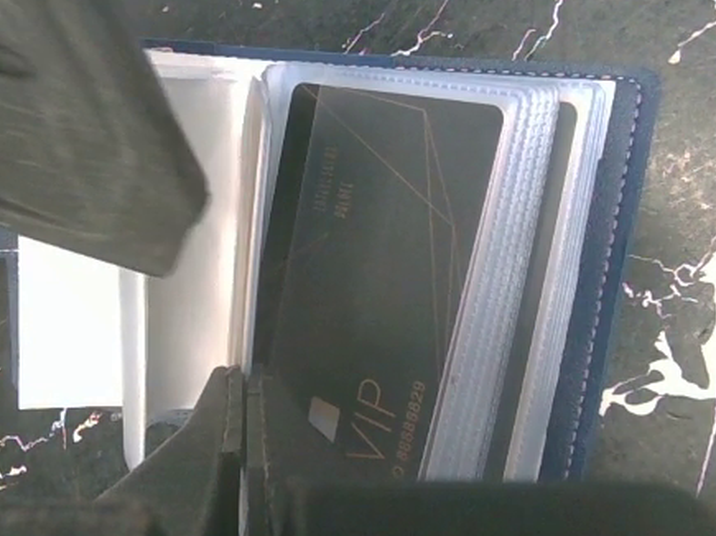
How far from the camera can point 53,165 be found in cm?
9.9

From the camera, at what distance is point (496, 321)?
145 mm

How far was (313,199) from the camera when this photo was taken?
0.161 meters

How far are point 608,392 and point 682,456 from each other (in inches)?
0.77

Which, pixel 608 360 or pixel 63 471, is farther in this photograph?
pixel 63 471

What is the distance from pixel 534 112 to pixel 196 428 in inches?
3.34

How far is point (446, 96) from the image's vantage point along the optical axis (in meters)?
0.145

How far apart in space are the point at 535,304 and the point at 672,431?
0.046 metres

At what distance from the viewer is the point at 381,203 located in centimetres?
15.2

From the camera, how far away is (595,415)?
0.162m

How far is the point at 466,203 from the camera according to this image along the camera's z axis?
0.465ft

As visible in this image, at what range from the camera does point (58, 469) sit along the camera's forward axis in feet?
0.712

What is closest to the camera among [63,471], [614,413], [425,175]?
[425,175]

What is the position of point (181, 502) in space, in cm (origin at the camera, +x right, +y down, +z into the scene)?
(-1.9, 2.6, 7.5)

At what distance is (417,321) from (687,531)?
0.370 ft

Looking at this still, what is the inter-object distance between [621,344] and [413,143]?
65 millimetres

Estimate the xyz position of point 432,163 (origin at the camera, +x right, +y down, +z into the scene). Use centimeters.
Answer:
(1.4, -2.1, 14.5)

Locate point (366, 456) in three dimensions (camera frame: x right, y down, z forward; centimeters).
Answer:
(0.1, 4.0, 15.1)

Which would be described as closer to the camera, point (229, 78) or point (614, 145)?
point (614, 145)

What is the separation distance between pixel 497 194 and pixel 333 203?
37 millimetres

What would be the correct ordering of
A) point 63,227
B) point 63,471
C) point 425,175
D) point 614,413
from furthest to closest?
1. point 63,471
2. point 614,413
3. point 425,175
4. point 63,227

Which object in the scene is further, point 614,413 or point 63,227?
point 614,413

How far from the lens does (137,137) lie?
99 millimetres
